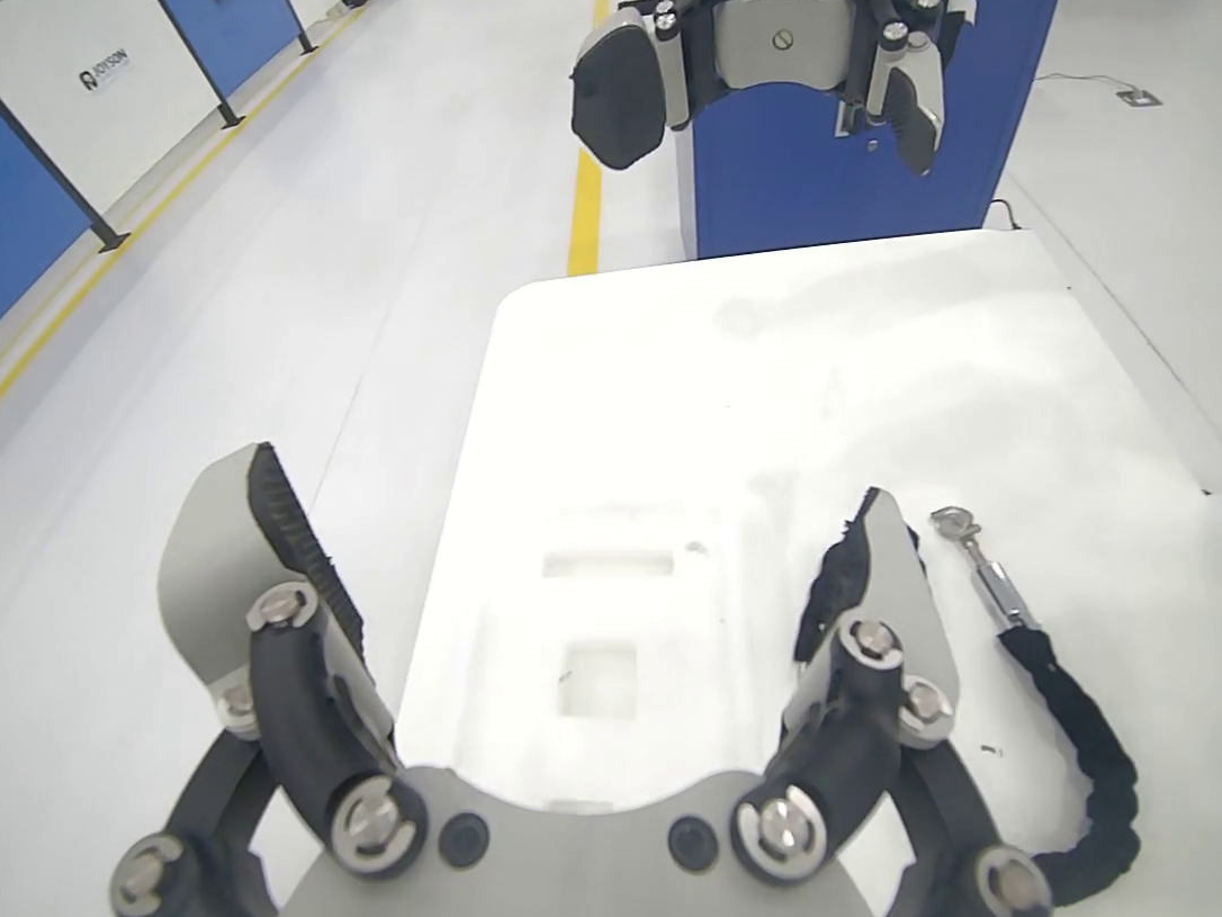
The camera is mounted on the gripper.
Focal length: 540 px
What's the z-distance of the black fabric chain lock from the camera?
25.1 cm.
